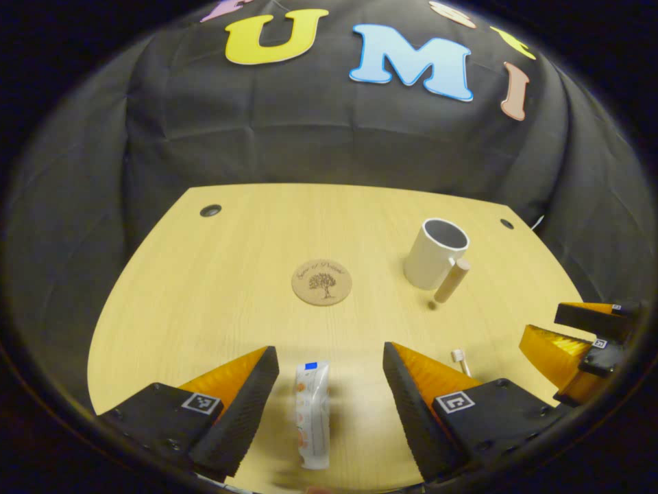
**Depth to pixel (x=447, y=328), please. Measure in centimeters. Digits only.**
29.3

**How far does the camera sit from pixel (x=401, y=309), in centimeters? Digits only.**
32.7

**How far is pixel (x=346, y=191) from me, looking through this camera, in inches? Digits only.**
26.7

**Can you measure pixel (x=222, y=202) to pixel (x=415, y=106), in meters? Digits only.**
0.703

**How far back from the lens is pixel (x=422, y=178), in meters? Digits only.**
0.716

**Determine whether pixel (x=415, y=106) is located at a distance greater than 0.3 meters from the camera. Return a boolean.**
true

